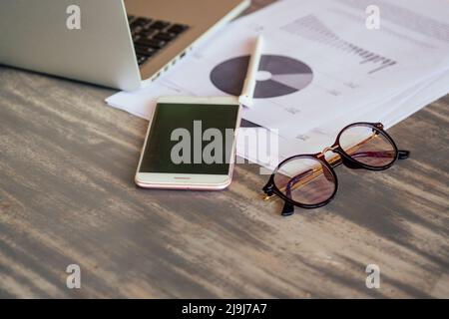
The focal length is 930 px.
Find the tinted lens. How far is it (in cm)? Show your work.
Pixel: (305, 180)
Edge pixels: (275, 173), (334, 187)
Span in pixels = √((334 - 275)² + (187 - 173)²) = 61 px
Physical span ≈ 5.9 cm
Distance = focal length · physical span / span in pixels = 930 · 5.9 / 61 = 90.0 cm
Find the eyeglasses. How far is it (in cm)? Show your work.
Pixel: (321, 172)
Edge pixels: (265, 198), (390, 137)
Span in pixels = √((390 - 265)² + (198 - 137)²) = 139 px
Physical span ≈ 13.8 cm
Distance = focal length · physical span / span in pixels = 930 · 13.8 / 139 = 92.3 cm
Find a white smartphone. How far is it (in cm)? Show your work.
Pixel: (190, 144)
Edge pixels: (141, 186), (237, 101)
Span in pixels = √((237 - 141)² + (186 - 101)²) = 128 px
Physical span ≈ 13.0 cm
Distance = focal length · physical span / span in pixels = 930 · 13.0 / 128 = 94.5 cm
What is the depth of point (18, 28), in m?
1.03
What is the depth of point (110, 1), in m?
0.96
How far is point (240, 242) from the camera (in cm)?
85.4
